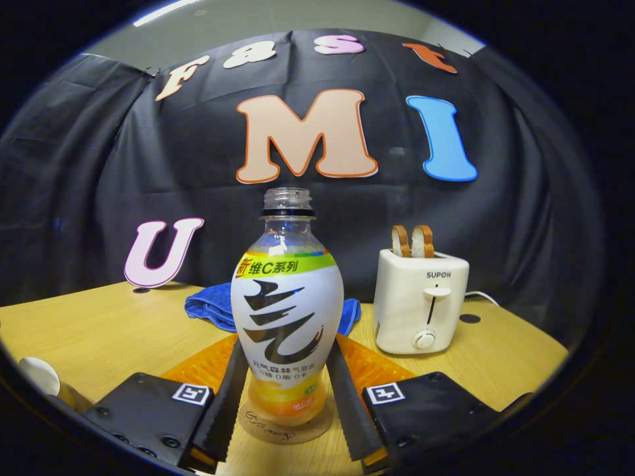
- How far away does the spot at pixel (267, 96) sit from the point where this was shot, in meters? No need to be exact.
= 0.49
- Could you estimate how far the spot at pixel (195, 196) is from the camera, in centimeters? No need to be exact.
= 64
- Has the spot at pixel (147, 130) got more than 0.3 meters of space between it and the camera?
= Yes
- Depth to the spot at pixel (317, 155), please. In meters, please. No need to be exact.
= 0.52
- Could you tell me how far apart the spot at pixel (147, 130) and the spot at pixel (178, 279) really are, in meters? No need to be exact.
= 0.82
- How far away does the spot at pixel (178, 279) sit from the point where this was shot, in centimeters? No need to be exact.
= 66
